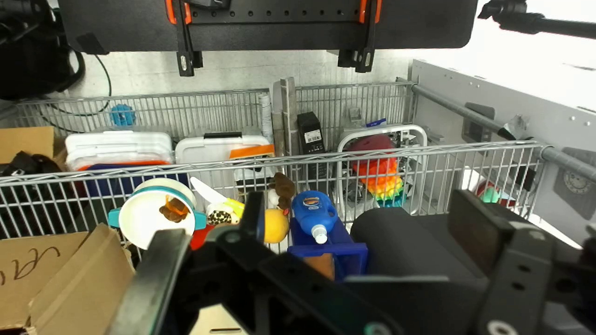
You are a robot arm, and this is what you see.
More than 160 millimeters wide: is that true of the blue bottle? (Y/N)
Answer: N
